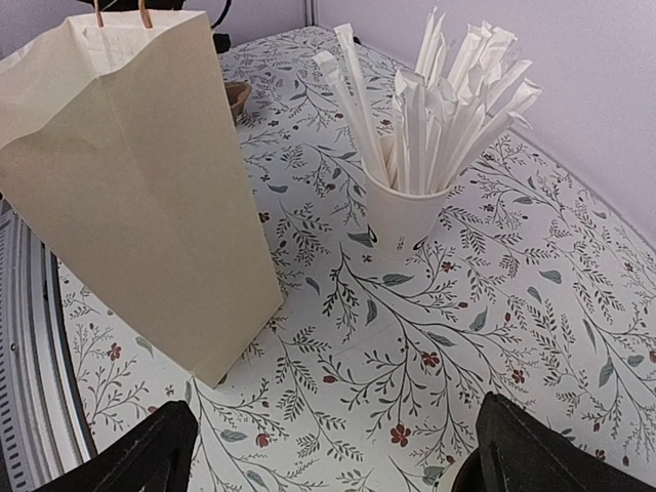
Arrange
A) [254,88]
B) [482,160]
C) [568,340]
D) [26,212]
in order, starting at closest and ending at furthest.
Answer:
[26,212] < [568,340] < [482,160] < [254,88]

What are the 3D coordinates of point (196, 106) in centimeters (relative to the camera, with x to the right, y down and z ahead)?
(-6.2, -6.4, 14.6)

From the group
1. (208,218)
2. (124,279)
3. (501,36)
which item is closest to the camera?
(124,279)

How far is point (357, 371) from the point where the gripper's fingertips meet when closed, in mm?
212

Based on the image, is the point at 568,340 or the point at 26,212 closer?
the point at 26,212

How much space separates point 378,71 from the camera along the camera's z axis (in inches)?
24.99

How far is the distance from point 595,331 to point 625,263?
133 millimetres

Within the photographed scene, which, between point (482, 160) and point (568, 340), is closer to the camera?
point (568, 340)

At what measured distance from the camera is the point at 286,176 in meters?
0.45

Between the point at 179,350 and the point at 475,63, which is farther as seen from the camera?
the point at 475,63

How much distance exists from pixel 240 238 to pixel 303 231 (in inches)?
6.66

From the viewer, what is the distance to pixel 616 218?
395 mm

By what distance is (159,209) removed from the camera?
0.15m

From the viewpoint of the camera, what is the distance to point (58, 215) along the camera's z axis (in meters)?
0.11

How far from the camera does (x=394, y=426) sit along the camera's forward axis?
26.4cm

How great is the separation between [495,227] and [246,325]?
30.4 centimetres

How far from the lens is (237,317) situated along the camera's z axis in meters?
0.27

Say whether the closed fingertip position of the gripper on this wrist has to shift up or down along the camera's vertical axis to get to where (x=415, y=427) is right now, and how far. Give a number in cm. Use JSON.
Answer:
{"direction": "down", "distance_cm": 10.4}

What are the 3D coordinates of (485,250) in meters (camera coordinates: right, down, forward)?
(0.177, 0.008, 0.370)

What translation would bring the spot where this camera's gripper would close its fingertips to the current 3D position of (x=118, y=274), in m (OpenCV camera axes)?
(-0.103, -0.038, 0.054)

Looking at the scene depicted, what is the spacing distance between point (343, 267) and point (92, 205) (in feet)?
0.89

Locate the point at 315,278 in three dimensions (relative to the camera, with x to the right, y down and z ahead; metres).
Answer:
(-0.015, 0.035, 0.355)

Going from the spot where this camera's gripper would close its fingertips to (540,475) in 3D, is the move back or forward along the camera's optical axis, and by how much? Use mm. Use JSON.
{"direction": "back", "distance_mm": 33}

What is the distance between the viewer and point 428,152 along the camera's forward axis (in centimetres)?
21.7

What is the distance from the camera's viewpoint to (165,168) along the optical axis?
14.7 cm

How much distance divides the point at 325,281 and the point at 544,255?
26.2 cm

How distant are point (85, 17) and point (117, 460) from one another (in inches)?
11.31
